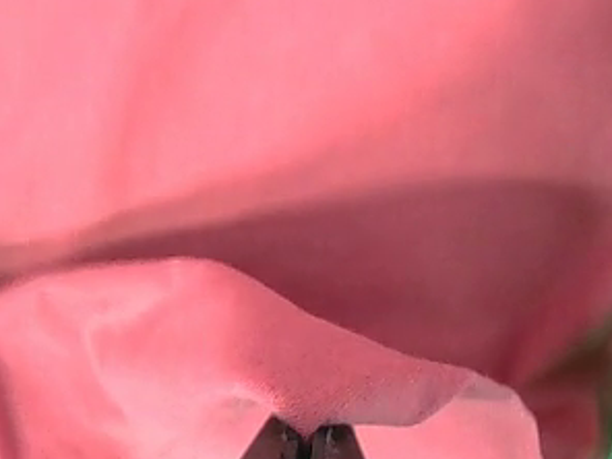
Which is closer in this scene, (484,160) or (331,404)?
(331,404)

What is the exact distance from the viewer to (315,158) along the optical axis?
0.23m

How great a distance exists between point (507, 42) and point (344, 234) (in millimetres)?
69

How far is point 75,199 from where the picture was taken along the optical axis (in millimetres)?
244

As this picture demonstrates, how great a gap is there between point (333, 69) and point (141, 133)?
0.06 meters

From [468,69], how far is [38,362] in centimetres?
16.0

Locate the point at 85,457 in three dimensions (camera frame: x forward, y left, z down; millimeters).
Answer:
(274, 75, 78)

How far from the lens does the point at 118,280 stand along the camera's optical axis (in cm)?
23.2

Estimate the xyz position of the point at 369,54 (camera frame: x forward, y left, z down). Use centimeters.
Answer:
(20.9, -1.6, -4.3)

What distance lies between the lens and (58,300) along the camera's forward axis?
0.24m

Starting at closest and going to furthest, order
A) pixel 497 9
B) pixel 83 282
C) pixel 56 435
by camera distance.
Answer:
pixel 497 9 → pixel 83 282 → pixel 56 435

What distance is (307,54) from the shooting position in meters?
0.21

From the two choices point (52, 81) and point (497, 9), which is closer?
point (497, 9)

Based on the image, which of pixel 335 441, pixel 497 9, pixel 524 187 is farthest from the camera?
pixel 524 187

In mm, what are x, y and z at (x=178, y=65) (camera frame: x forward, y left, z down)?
(219, 33, -42)

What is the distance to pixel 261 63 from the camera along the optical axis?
0.21m

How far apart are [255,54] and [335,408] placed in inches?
4.30

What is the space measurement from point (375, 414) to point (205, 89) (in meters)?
0.11

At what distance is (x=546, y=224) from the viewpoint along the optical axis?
0.726 feet

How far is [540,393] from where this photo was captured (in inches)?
9.33

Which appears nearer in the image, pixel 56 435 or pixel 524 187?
pixel 524 187

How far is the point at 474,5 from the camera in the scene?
0.651ft

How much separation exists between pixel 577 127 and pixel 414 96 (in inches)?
1.67
